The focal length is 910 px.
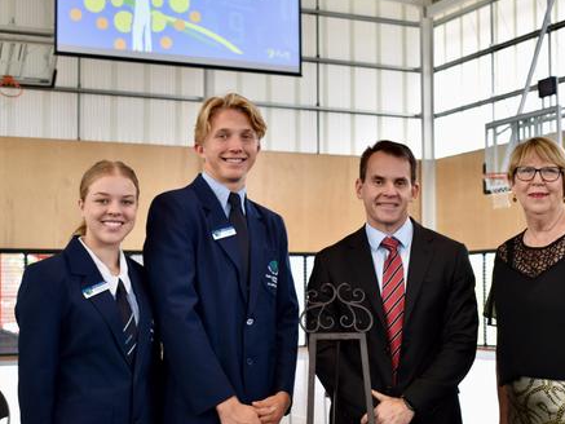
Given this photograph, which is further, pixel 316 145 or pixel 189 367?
pixel 316 145

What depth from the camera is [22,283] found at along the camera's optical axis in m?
3.20

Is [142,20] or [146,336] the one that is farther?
[142,20]

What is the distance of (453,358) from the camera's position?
3.36 m

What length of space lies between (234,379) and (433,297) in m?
0.81

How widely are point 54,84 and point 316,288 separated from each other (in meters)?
18.4

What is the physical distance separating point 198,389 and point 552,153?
1.57 m

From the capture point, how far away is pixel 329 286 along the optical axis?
347 centimetres

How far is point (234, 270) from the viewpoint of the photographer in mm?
3331

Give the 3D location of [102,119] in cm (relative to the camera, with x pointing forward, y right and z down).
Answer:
(2160, -420, -217)

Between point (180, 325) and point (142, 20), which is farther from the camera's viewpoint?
point (142, 20)

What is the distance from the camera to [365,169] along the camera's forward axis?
355 cm

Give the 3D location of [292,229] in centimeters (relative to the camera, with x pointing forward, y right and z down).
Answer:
(2303, 26, 44)

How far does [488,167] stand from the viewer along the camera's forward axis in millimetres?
17942

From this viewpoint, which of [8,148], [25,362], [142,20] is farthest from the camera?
[8,148]

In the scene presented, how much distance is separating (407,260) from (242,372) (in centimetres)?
77

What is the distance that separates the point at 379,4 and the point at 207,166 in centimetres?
2183

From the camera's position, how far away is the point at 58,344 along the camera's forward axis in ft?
10.4

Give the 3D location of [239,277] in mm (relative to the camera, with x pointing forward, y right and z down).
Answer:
(3325, -154, 237)

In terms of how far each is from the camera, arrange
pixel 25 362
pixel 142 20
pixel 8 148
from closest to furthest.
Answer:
1. pixel 25 362
2. pixel 142 20
3. pixel 8 148

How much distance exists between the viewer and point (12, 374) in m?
16.8

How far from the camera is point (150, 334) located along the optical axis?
10.8 feet

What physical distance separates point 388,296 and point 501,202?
627 inches
